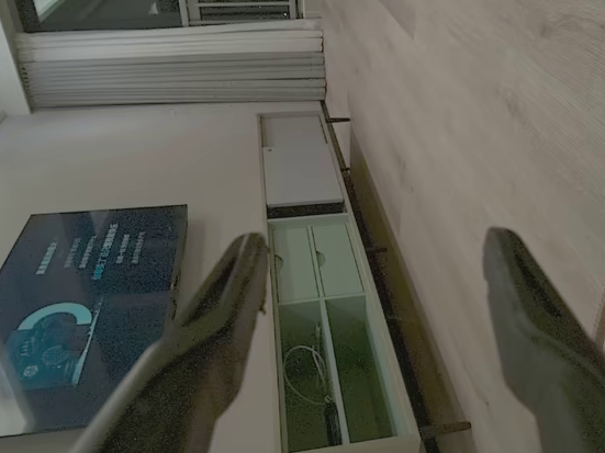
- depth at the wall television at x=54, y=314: 2.19 m
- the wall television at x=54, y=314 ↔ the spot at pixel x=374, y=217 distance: 1.37 m
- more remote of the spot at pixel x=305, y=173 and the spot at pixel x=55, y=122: the spot at pixel x=55, y=122
